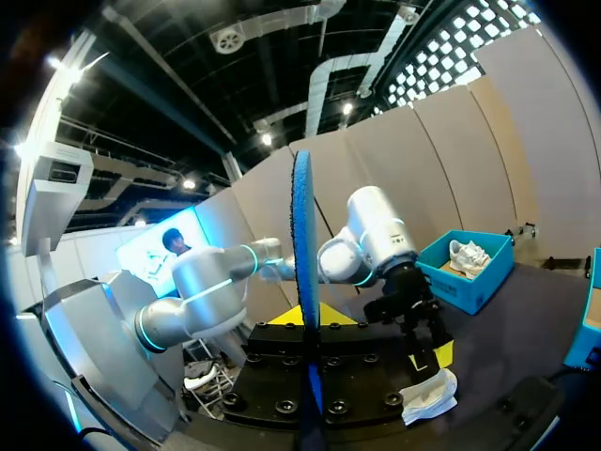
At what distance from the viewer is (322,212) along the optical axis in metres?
1.736

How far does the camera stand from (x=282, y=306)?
2.101 m

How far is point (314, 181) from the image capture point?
1.715 m

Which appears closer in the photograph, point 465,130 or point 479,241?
point 479,241

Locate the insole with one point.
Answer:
(303, 282)

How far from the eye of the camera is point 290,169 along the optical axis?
1.699 m

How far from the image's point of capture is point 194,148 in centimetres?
477.7

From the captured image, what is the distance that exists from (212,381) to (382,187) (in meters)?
2.982

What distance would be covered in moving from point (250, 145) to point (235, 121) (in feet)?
3.225

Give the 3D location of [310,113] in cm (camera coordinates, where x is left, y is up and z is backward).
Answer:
(10.7, 355.3, -521.7)

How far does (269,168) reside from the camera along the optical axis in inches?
69.14

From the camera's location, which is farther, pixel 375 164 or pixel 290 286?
pixel 290 286

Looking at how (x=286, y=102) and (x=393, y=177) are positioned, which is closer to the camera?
(x=393, y=177)

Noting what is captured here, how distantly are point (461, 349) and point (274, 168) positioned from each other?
5.994 feet

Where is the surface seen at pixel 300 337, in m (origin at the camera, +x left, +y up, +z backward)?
(0.006, -0.048, -0.079)

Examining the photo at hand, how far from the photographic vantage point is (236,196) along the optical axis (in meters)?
1.963

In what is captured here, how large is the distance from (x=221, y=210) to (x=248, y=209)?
31.4cm

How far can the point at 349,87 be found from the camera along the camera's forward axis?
4910mm
